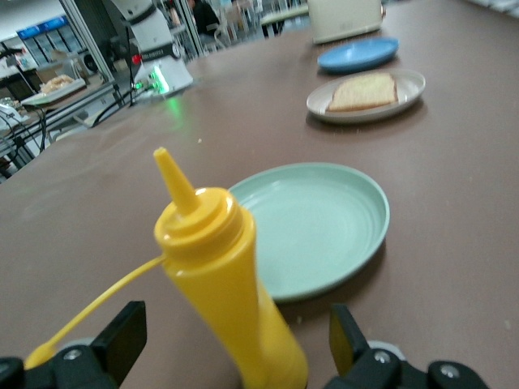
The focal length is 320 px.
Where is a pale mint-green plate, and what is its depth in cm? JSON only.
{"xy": [321, 214], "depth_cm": 33.8}
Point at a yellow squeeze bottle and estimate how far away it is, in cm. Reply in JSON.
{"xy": [204, 231], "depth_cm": 11.8}
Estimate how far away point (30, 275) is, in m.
0.40
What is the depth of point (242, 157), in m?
0.52
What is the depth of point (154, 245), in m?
0.38
